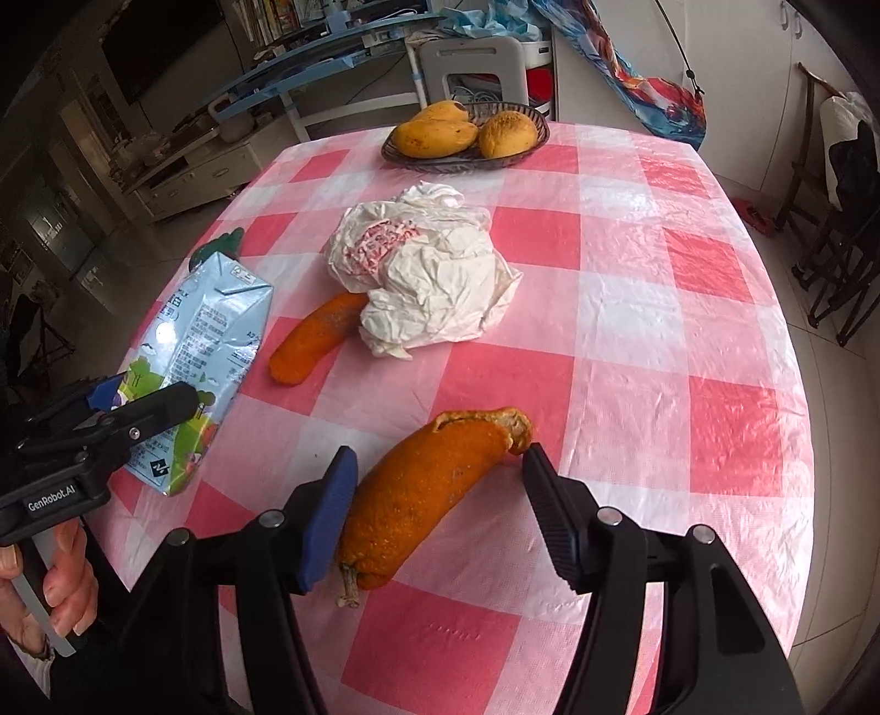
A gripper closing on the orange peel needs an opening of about 28mm.
